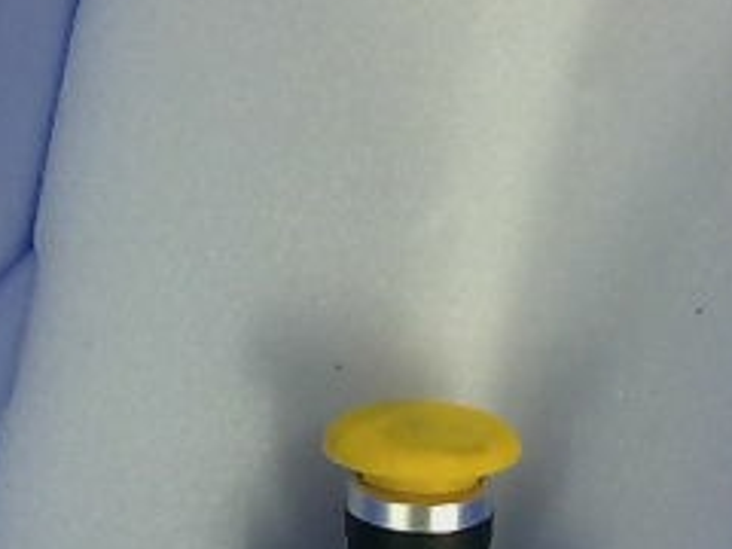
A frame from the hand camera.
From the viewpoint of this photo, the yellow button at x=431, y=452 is 27.3 cm away.
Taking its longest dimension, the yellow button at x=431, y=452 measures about 3.8 cm.
